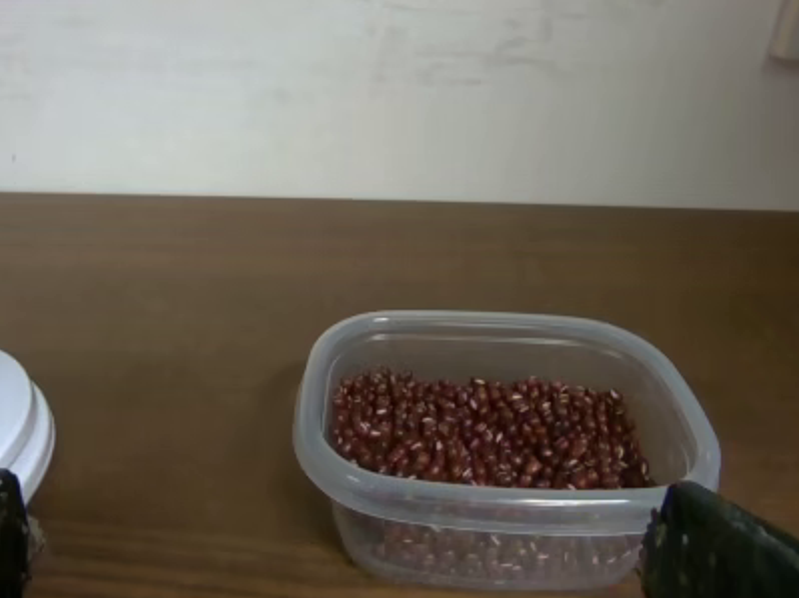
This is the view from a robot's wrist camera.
Input: need to line up on the bowl near (435, 533), how much each way
(A) right by 3 centimetres / up by 11 centimetres
(B) left by 3 centimetres / up by 11 centimetres
(C) right by 3 centimetres / down by 11 centimetres
(D) left by 3 centimetres / down by 11 centimetres
Output: (C)
Input: Forward gap along the gripper's pointing direction between gripper tips and the bowl near (435, 533)?
(A) 10 centimetres
(B) 15 centimetres
(C) 20 centimetres
Output: (A)
